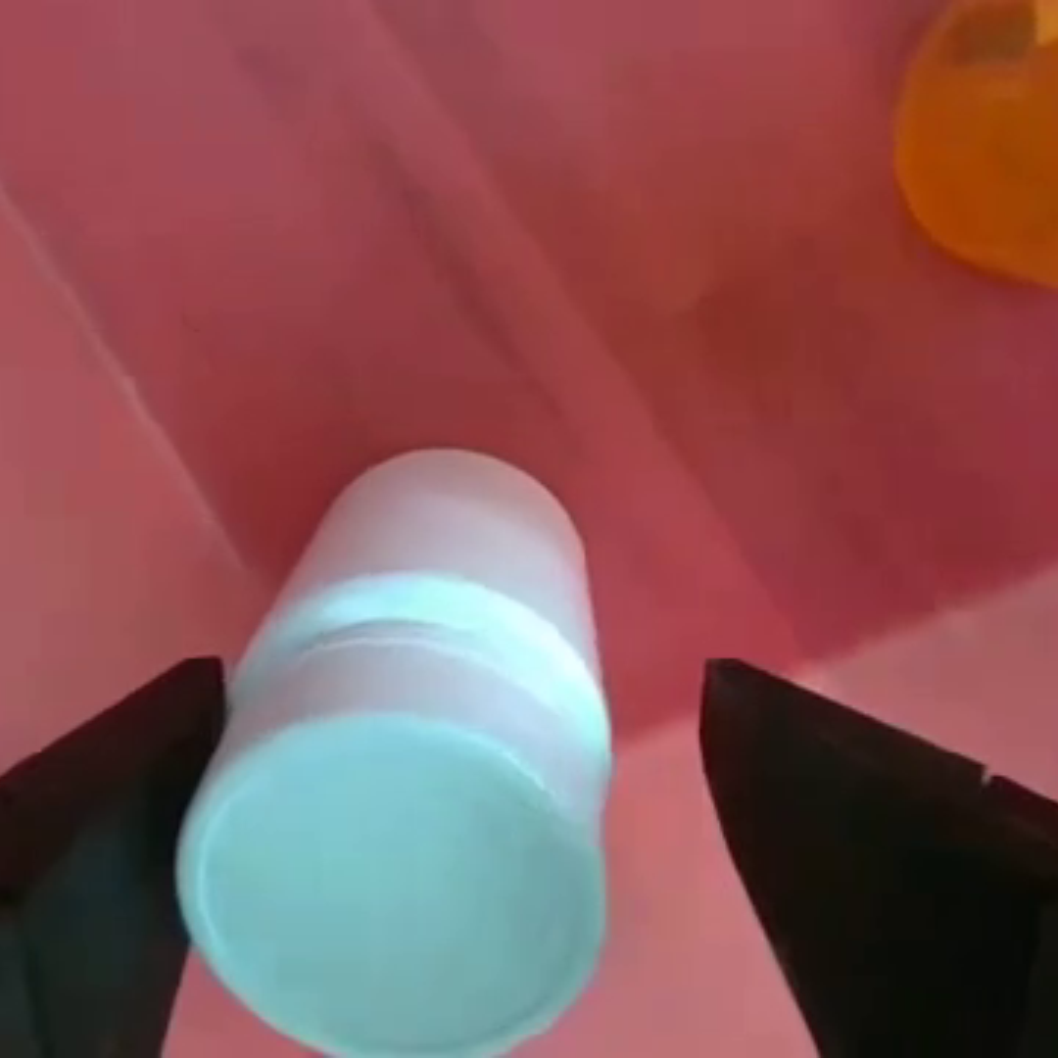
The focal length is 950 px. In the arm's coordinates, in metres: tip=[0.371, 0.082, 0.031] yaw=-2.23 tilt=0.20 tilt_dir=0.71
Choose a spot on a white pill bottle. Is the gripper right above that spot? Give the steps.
White pill bottle: at (415, 747)
Going straight down, the gripper lands at: (483, 694)
Offset right in the picture ≈ -0.003 m
Offset up in the picture ≈ 0.012 m (as if seen from straight overhead; perspective puts the point's pixel below the landing spot)
Picture right, in the arm's axes = (cos(yaw), sin(yaw)) = (cos(-2.23), sin(-2.23)) = (-0.612, -0.790)
Picture up, in the arm's axes = (-sin(yaw), cos(yaw)) = (0.790, -0.612)
Move = offset right * picture right + offset up * picture up = -0.003 * (-0.612, -0.790) + 0.012 * (0.790, -0.612) = (0.011, -0.005) m
Goal = tip + move = (0.371, 0.082) + (0.011, -0.005) = (0.382, 0.077) m
Length of the move = sqrt(0.011^2 + (-0.005)^2) = 0.012 m
Lined up (within 0.02 m)? 0.012 < 0.02, so yes
